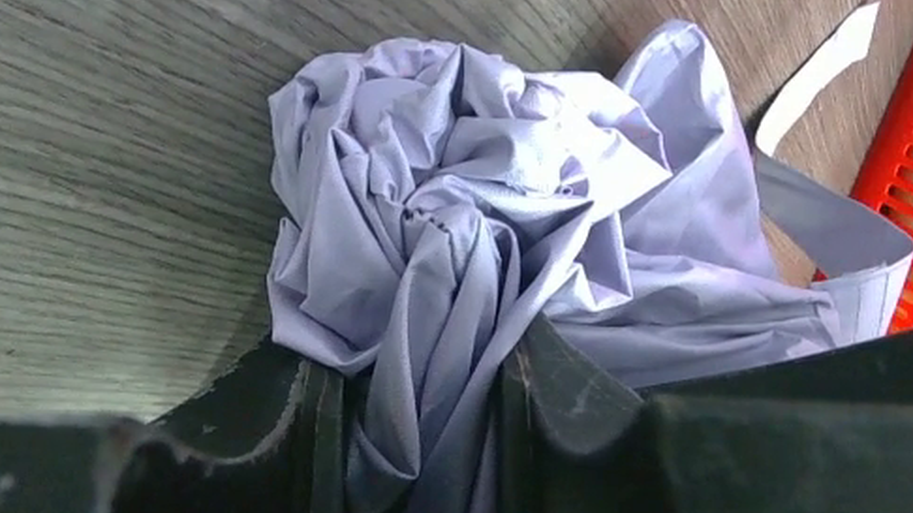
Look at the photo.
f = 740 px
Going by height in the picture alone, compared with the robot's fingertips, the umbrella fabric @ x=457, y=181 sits higher.
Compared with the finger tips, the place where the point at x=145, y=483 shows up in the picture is lower.
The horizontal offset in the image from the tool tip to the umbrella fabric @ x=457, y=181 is 0.6cm right.
